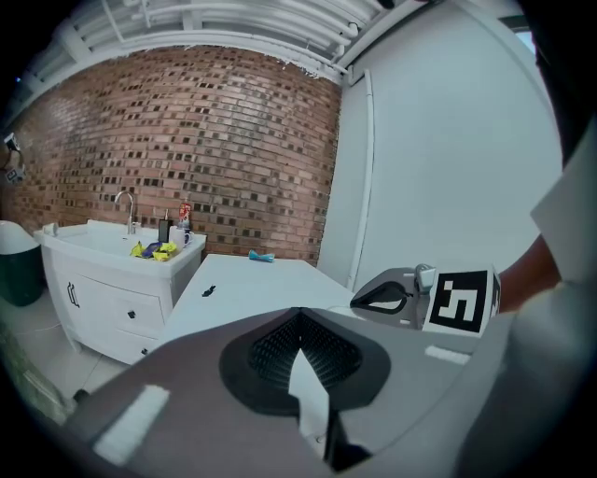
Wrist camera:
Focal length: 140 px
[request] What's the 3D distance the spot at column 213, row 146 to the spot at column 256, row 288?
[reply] 904 mm
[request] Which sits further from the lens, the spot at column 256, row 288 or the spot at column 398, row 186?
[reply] The spot at column 398, row 186
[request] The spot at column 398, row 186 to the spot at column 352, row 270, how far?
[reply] 500 mm
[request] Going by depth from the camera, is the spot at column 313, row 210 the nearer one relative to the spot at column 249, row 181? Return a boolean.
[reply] False
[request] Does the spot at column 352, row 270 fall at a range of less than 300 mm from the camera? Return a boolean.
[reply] False
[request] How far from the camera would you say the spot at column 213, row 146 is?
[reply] 726 mm
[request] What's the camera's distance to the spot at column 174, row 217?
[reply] 707 mm
